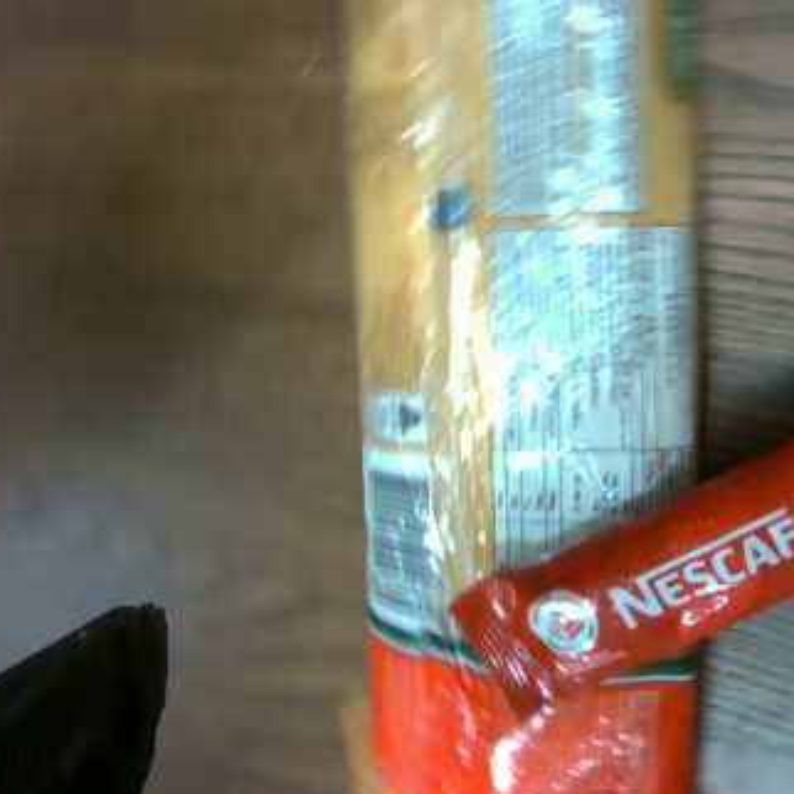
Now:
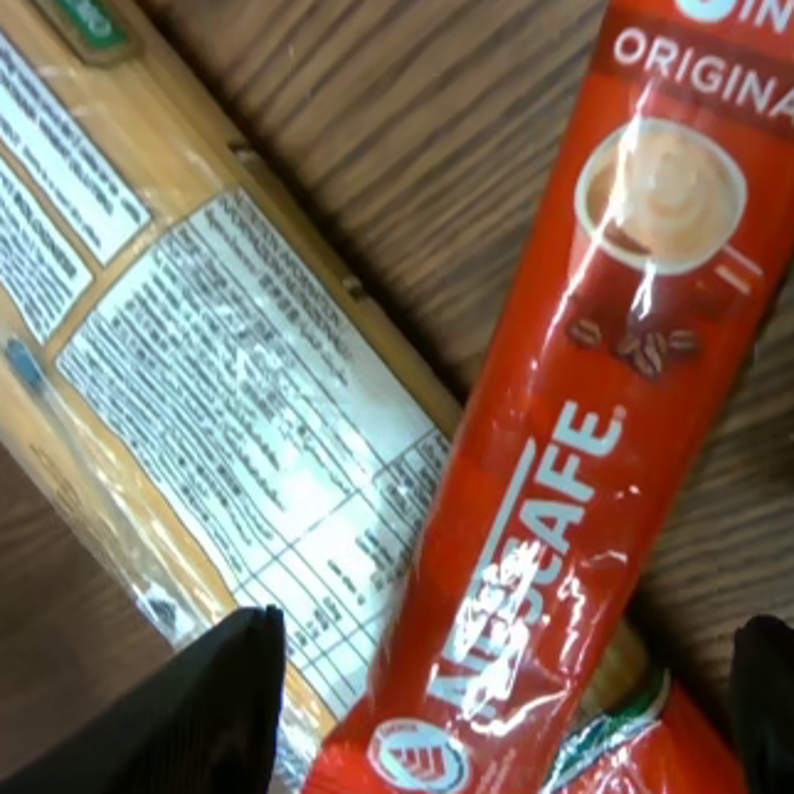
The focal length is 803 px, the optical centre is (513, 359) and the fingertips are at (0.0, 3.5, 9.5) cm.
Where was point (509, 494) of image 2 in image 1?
[748, 526]
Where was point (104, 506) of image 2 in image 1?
[434, 331]
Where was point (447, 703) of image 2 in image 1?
[612, 604]
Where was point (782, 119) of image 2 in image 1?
out of view
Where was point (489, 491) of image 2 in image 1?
[738, 517]
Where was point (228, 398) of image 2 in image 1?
[596, 345]
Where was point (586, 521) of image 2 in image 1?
[775, 566]
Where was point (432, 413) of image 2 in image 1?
[694, 435]
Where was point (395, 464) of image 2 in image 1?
[662, 452]
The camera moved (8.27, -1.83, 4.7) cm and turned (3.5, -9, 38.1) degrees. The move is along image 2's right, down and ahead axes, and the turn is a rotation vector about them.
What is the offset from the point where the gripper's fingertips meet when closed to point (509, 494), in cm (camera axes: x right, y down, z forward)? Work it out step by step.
Match in image 1: (748, 526)
Lens distortion: small
Corrected for the turn = (748, 526) rotated by (-3.5, 9, -38.1) degrees = (962, 349)
Shift in x = 962 − 509 = 453 px
Pixels from centre = 962 − 513 = 449 px
Depth = (focal length × move right − pixels from centre × move ahead) / shift = (803 × 8.27 − 449 × 4.7) / 453 = (6640.81 − 2110.3) / 453 = 4530.51 / 453 = 10.0 cm
Right of the camera = (x − centre x) × depth / focal length = (509 − 513) × 10.0 / 803 = 0.0 cm
Down from the camera = (y − centre y) × depth / focal length = (494 − 359) × 10.0 / 803 = 1.7 cm
Offset = (right, down, depth) − fingertips = (0.0, 1.7, 10.0) − (0.0, 3.5, 9.5) = (0.0, -1.8, 0.5) cm
If I closed now, would that point be between the fingertips? maybe
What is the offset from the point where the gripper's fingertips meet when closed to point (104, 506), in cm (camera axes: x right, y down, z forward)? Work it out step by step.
Match in image 1: (434, 331)
Lens distortion: small
Corrected for the turn = (434, 331) rotated by (-3.5, 9, -38.1) degrees = (567, 391)
Shift in x = 567 − 104 = 463 px
Pixels from centre = 567 − 513 = 54 px
Depth = (focal length × move right − pixels from centre × move ahead) / shift = (803 × 8.27 − 54 × 4.7) / 463 = (6640.81 − 253.8) / 463 = 6387.01 / 463 = 13.8 cm
Right of the camera = (x − centre x) × depth / focal length = (104 − 513) × 13.8 / 803 = -7.0 cm
Down from the camera = (y − centre y) × depth / focal length = (506 − 359) × 13.8 / 803 = 2.5 cm
Offset = (right, down, depth) − fingertips = (-7.0, 2.5, 13.8) − (0.0, 3.5, 9.5) = (-7.0, -1.0, 4.3) cm
If I closed now, would that point be between the fingertips? no
